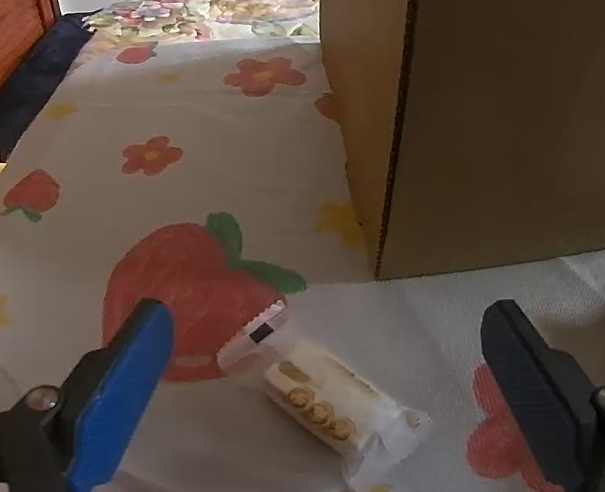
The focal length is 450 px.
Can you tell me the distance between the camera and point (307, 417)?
12.9 cm

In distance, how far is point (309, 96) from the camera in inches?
10.42

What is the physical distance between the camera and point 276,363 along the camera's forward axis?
14.0 cm

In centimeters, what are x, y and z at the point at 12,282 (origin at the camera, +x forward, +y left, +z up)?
(16.9, 12.8, -2.0)

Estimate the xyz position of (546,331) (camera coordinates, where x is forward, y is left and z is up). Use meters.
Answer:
(0.155, -0.093, -0.036)

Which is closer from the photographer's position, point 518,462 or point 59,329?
point 518,462

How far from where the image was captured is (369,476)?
0.125 m

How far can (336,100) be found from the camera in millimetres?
244

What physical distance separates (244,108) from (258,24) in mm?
772

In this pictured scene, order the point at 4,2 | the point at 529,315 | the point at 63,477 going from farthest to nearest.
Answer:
the point at 4,2 > the point at 529,315 > the point at 63,477

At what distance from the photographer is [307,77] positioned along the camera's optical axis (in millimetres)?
280

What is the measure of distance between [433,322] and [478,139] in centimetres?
7.2

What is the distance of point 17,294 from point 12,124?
56.6cm

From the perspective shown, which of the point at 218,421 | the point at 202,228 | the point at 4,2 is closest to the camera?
the point at 218,421

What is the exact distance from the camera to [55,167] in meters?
0.220

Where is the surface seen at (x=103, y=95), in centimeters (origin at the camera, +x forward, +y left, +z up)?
(27.2, 13.6, 9.7)

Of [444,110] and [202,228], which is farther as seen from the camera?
[202,228]

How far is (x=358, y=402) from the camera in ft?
0.422

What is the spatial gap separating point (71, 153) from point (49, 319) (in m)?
0.112

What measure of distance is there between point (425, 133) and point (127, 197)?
0.486 ft

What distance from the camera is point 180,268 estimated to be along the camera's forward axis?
0.180 m

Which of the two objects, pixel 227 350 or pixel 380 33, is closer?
pixel 380 33

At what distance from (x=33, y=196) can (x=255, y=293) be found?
0.438 feet
